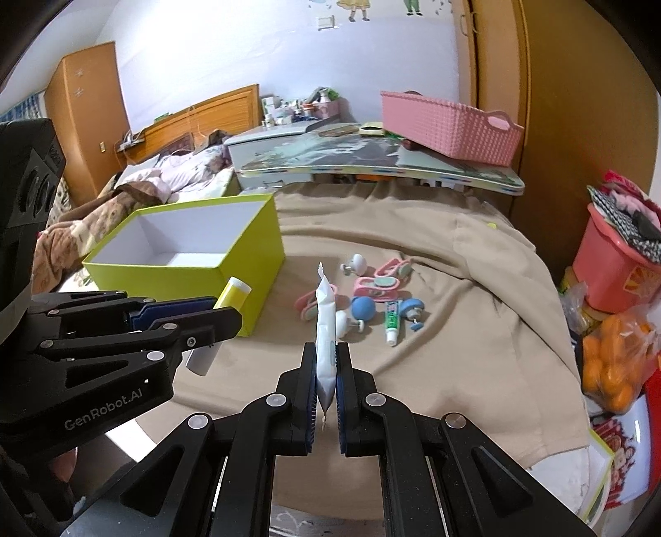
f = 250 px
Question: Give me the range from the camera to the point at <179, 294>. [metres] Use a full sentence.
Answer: The estimated depth of the point at <179, 294> from the camera is 0.225 m.

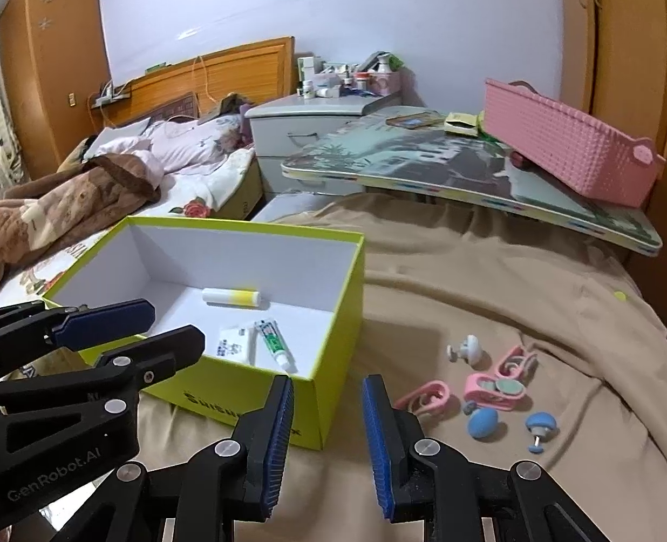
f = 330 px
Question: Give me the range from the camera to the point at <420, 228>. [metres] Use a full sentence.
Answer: The estimated depth of the point at <420, 228> from the camera is 0.454 m.

